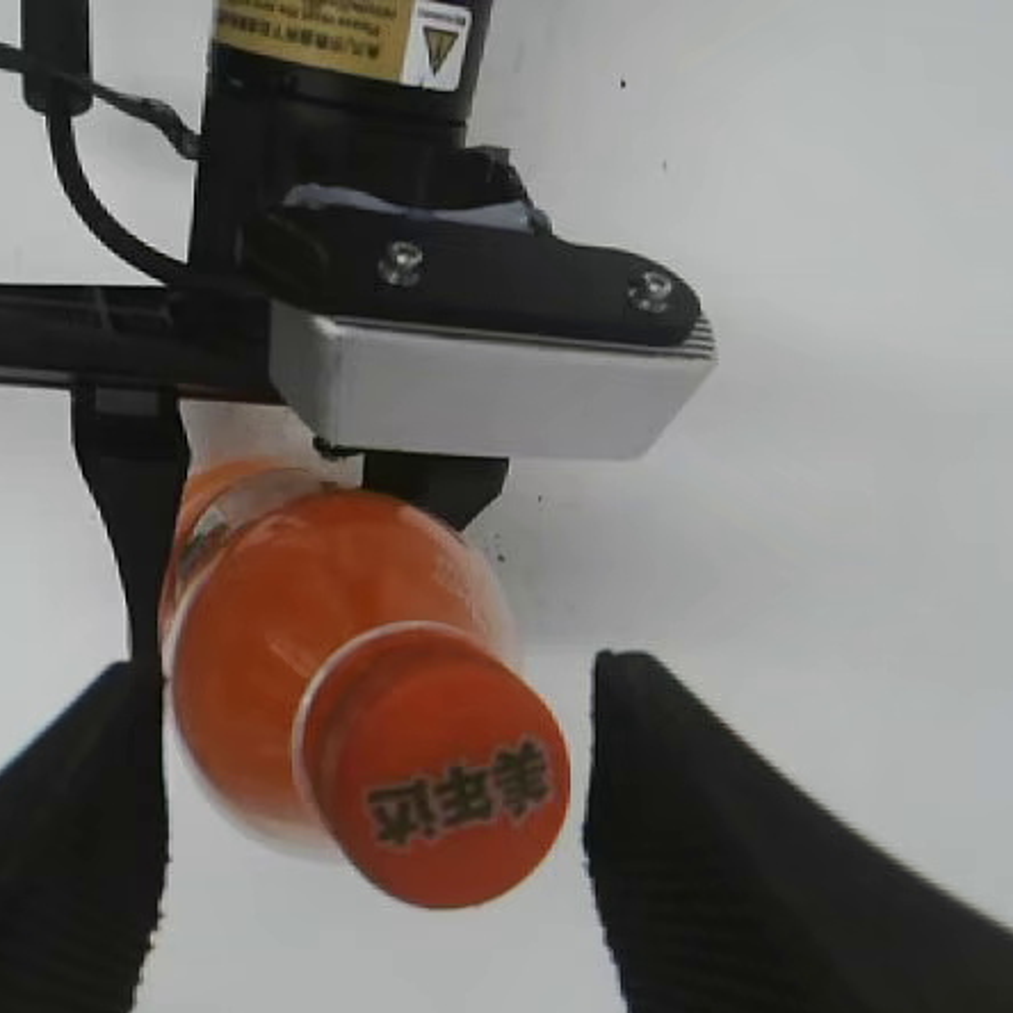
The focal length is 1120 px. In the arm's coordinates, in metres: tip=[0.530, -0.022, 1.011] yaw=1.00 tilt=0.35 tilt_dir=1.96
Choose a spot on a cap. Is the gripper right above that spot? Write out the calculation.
Cap: at (439, 788)
Going straight down, the gripper lands at: (277, 570)
Gap right in the image ≈ 0.013 m
Gap up in the image ≈ -0.019 m
Image right, in the arm's axes = (cos(yaw), sin(yaw)) = (cos(1.00), sin(1.00)) = (0.540, 0.841)
Image up, in the arm's axes = (-sin(yaw), cos(yaw)) = (-0.841, 0.540)
Move = gap right × image right + gap up × image up = 0.013 × (0.540, 0.841) + (-0.019) × (-0.841, 0.540) = (0.023, 0.001) m
Target = tip + move = (0.530, -0.022) + (0.023, 0.001) = (0.553, -0.021) m
Length of the move = √(0.023² + 0.001²) = 0.023 m
Lined up (within 0.02 m)? 0.023 ≥ 0.02, so no
